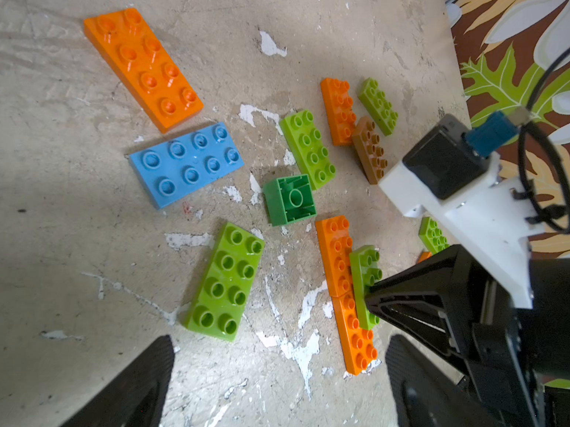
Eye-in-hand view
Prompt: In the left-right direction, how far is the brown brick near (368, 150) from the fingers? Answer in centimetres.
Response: 8.8 cm right.

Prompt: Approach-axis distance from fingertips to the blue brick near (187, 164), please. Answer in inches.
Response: 3.3 in.

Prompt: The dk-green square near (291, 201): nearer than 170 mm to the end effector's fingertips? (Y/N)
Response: Y.

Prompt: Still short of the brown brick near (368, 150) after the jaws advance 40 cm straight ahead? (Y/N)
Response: N.

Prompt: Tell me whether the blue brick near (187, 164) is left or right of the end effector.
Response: Left.

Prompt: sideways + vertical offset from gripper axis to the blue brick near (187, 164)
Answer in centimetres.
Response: 5.8 cm left and 4.3 cm up.

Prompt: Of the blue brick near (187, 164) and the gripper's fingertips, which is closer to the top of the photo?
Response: The blue brick near (187, 164).

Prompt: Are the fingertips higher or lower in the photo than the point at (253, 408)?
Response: Higher.

